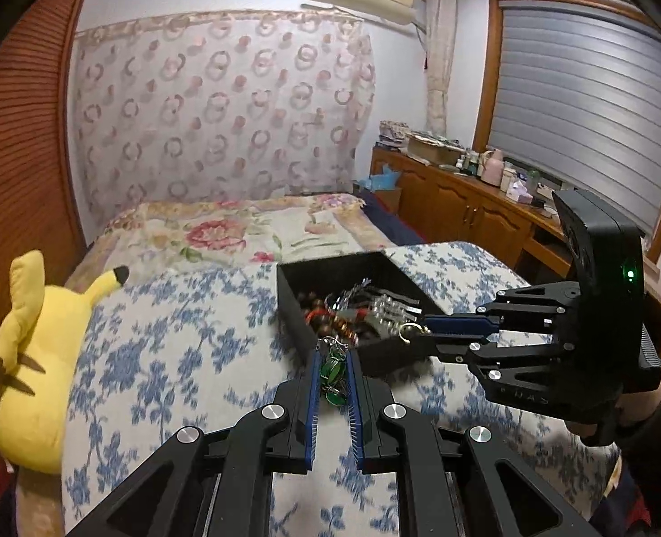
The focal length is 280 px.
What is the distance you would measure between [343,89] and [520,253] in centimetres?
170.0

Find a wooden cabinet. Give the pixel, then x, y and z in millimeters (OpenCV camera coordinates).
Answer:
(469,199), at (806, -414, 1438)

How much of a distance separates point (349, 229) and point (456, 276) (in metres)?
0.82

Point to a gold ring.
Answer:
[409, 331]

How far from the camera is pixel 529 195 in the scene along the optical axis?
4.124ft

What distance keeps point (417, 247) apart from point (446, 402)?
1.003 ft

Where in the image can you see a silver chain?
[332,370]

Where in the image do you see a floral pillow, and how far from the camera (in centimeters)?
(226, 235), 105.1 centimeters

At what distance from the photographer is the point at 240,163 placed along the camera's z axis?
1.88 m

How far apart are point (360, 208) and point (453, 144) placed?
95.9 centimetres

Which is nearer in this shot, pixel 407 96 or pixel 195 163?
pixel 195 163

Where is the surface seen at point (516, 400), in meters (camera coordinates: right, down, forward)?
(0.095, 0.066, 0.106)

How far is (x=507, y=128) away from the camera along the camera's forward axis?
1.48 metres

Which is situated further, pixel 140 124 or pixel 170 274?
pixel 140 124

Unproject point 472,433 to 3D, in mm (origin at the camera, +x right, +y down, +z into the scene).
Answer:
(41, 47, 62)

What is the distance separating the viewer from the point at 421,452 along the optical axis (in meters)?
0.06

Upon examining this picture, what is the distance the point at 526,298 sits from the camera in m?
0.17

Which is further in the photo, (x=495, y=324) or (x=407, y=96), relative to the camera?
(x=407, y=96)

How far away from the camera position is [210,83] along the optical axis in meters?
1.47

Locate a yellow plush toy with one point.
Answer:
(33,343)

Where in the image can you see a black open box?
(296, 289)

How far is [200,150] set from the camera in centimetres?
169.7

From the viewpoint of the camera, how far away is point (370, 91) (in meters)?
1.90
